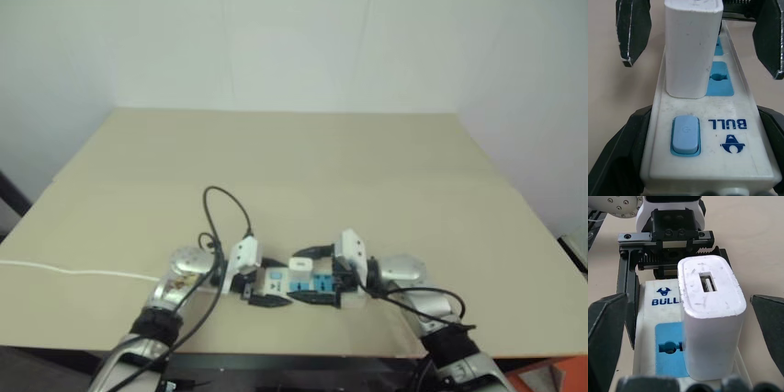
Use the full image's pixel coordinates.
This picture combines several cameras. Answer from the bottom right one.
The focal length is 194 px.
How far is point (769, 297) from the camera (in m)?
0.09
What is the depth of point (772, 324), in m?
0.08
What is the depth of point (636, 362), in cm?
10.4
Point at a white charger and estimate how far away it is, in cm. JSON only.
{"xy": [710, 315], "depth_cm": 7.1}
